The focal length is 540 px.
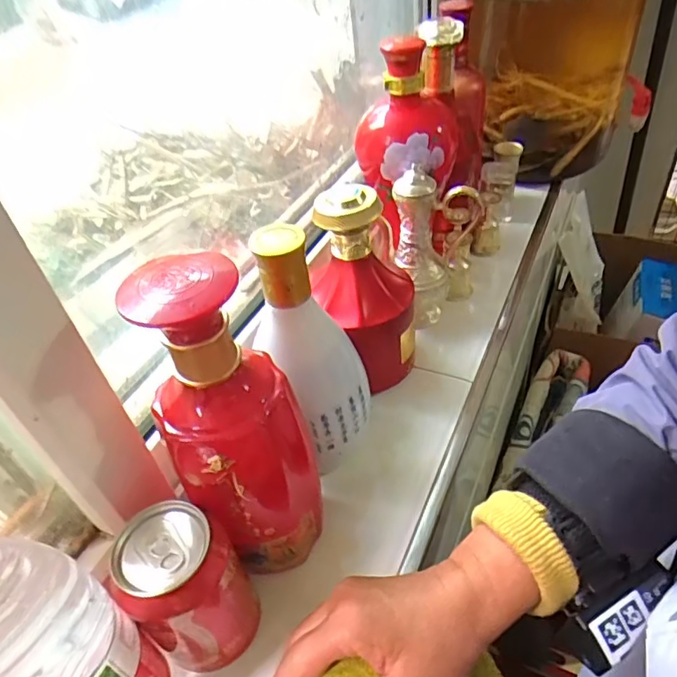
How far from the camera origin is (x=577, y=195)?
3.690ft

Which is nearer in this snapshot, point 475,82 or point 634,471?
point 634,471

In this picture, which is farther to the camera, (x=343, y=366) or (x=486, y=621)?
(x=343, y=366)

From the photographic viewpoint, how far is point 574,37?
27.60 inches

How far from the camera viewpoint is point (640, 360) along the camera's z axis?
0.333m

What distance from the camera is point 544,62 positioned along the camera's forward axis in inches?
29.71

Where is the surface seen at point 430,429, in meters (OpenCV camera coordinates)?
(0.083, 0.081, 0.482)

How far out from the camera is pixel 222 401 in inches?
11.58

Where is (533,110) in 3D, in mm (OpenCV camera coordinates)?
(264, -308, 730)

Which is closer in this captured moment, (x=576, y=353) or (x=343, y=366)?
(x=343, y=366)

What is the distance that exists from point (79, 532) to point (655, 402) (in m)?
0.355

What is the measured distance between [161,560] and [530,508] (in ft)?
0.681

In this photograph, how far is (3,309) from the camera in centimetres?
23.8

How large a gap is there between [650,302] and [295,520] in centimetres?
101.6

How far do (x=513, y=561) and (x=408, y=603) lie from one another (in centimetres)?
6.3

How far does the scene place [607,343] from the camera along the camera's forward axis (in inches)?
38.85

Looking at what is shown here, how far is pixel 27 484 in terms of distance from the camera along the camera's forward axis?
33.7cm

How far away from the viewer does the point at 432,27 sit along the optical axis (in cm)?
53.7

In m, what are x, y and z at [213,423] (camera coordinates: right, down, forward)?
(-0.066, 0.045, 0.291)

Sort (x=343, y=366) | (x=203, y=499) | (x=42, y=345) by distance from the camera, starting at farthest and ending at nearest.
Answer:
(x=343, y=366)
(x=203, y=499)
(x=42, y=345)

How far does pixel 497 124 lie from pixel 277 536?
2.104 ft

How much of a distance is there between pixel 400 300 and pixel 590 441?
199 mm

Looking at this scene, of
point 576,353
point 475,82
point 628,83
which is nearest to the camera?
point 475,82
